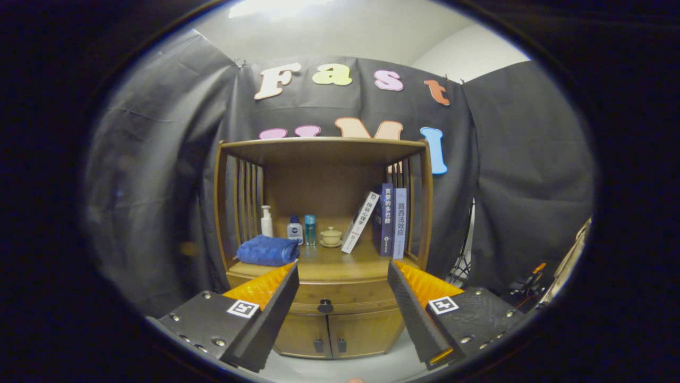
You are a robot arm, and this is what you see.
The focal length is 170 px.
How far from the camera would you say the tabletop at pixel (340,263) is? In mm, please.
around 493mm
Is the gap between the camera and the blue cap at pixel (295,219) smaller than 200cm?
yep
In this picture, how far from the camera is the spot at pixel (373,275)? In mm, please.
around 404mm
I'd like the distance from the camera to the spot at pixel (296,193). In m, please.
around 0.737m
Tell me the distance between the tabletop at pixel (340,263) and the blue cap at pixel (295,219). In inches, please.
around 11.0in
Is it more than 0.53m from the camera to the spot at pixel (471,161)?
yep
